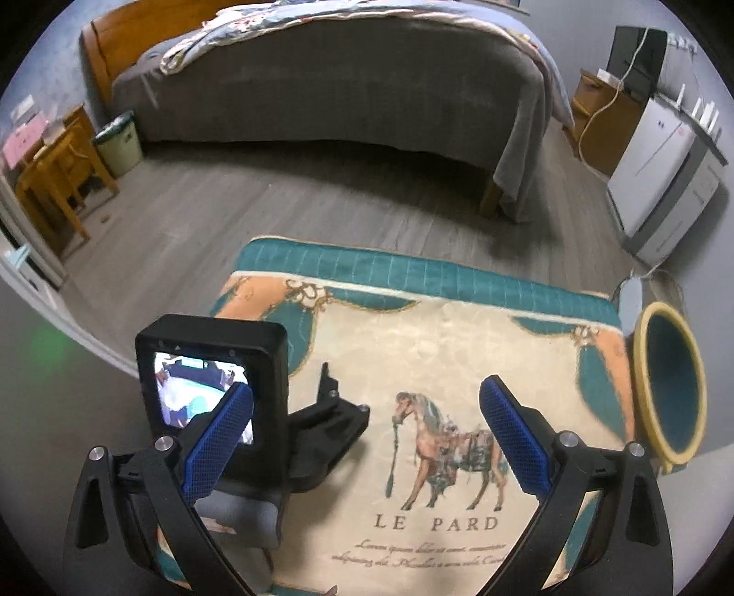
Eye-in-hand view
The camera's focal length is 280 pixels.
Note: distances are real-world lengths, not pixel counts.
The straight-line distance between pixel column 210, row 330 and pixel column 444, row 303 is 22 cm.
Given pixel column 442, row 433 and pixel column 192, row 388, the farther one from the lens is pixel column 442, row 433.
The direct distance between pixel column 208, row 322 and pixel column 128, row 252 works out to 85 cm.
